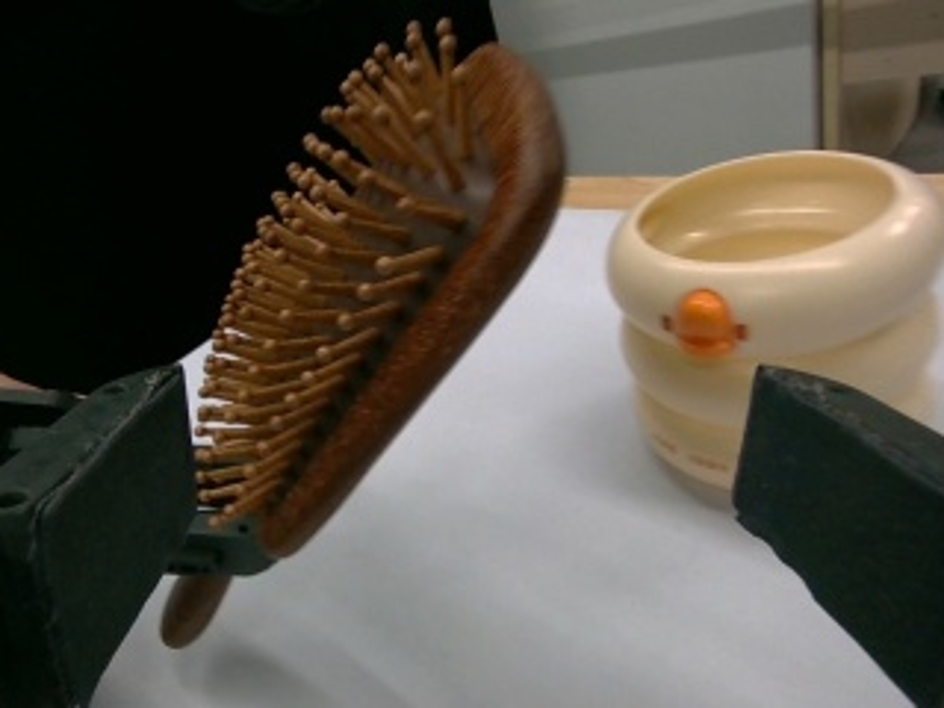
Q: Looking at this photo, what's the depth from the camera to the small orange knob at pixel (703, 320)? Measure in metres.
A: Maybe 0.195 metres.
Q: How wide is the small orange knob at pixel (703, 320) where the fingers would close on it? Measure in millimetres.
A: Around 21 millimetres, I'd say.
